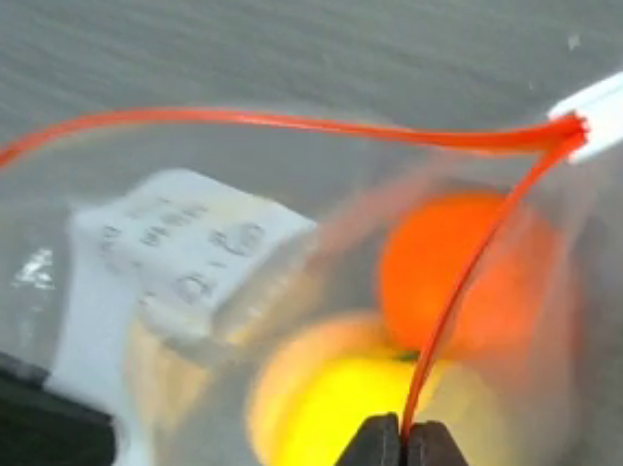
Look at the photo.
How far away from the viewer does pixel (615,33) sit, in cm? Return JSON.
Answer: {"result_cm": 39.1}
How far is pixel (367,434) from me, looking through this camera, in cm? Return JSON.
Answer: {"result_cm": 13.1}
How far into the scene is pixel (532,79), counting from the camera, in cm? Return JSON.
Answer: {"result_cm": 40.5}
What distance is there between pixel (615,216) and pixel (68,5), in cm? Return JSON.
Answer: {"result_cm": 38.1}
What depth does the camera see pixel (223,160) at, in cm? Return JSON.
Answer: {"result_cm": 48.2}
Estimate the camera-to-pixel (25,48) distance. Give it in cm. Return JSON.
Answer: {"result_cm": 59.0}
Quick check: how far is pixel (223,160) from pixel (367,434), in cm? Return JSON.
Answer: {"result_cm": 36.3}
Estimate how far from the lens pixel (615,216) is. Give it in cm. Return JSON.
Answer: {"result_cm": 36.6}
